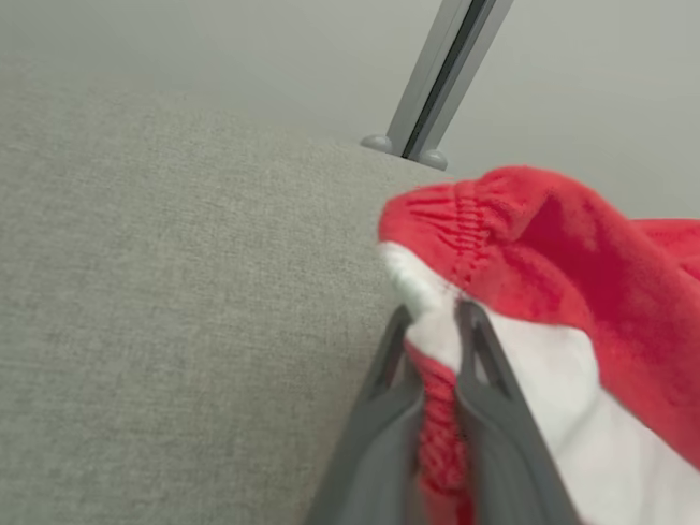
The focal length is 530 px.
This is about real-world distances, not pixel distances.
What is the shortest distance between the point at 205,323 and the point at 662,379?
0.482ft

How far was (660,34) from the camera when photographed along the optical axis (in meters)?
0.577

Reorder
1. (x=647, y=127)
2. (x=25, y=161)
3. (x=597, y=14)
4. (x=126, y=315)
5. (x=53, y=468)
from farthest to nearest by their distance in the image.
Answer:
(x=647, y=127)
(x=597, y=14)
(x=25, y=161)
(x=126, y=315)
(x=53, y=468)

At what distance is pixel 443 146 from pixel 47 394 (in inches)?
23.23

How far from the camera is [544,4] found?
1.834 feet

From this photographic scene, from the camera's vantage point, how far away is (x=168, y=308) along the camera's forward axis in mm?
187

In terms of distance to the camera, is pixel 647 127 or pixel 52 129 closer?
pixel 52 129

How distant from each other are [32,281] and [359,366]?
0.105m

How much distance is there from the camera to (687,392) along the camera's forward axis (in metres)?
0.139

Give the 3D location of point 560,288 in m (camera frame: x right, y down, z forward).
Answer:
(0.054, 0.007, 0.129)

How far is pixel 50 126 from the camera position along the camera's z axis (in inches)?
9.84

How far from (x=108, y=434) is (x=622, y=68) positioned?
0.669 meters

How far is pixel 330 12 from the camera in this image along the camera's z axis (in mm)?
557

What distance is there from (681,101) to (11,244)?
73.0cm

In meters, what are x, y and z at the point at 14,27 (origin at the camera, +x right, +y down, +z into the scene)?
(-0.314, -0.223, 0.559)

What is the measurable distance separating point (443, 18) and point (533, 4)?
4.01 inches

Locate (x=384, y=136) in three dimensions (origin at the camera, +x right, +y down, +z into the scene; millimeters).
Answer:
(44, -154, 652)

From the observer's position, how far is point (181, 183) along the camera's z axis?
244mm

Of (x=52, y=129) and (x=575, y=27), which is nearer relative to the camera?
(x=52, y=129)

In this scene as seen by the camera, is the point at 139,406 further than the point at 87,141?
No

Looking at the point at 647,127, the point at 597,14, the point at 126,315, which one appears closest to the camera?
the point at 126,315

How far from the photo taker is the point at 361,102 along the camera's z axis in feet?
2.041

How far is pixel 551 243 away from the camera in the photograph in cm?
12.7
